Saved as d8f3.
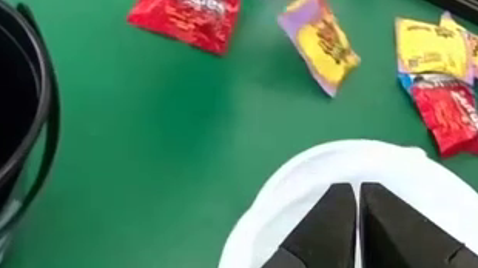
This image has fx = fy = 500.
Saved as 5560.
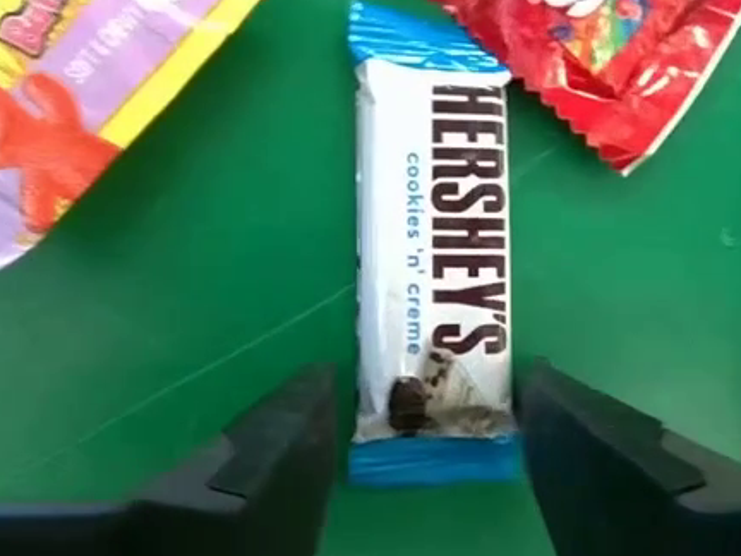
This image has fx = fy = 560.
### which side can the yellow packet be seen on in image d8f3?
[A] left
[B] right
B

